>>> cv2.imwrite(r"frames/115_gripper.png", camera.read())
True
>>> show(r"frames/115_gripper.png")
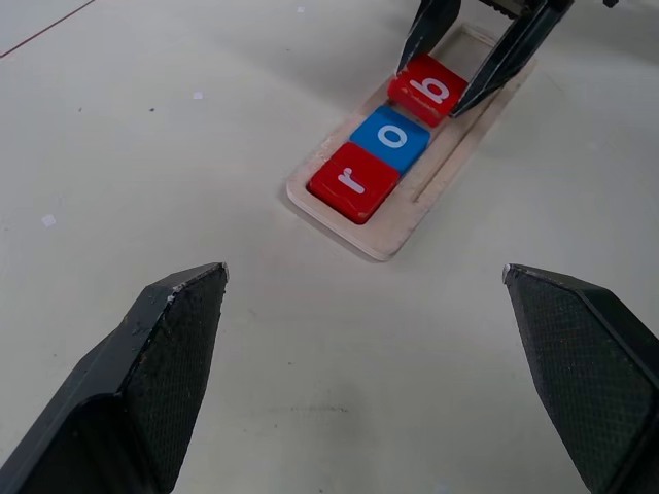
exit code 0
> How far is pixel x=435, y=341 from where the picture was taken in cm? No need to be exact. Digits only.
16
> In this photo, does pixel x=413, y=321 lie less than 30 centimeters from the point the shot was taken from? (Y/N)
Y
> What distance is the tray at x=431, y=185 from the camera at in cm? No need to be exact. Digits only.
19
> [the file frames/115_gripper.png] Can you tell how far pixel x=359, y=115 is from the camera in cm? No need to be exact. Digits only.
21
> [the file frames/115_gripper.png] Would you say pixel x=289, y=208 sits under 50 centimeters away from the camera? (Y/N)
Y
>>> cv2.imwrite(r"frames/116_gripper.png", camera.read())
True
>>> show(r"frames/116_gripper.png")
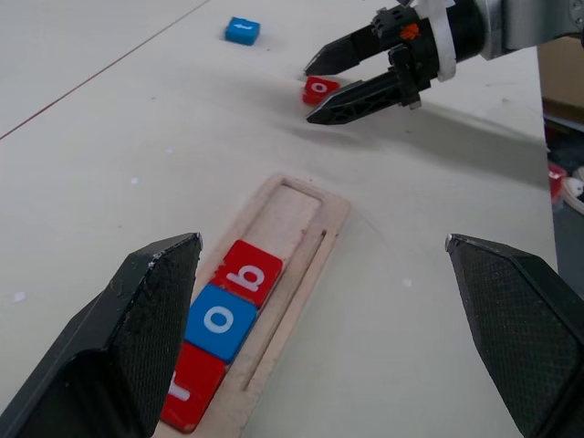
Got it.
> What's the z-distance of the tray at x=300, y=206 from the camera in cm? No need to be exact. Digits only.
24
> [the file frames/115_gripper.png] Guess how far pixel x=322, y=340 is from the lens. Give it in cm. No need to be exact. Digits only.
16
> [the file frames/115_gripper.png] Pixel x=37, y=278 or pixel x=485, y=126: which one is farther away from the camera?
pixel x=485, y=126
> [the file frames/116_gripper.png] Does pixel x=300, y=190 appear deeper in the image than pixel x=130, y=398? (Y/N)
Y
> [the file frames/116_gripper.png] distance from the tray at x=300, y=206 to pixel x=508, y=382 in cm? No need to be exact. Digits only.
17
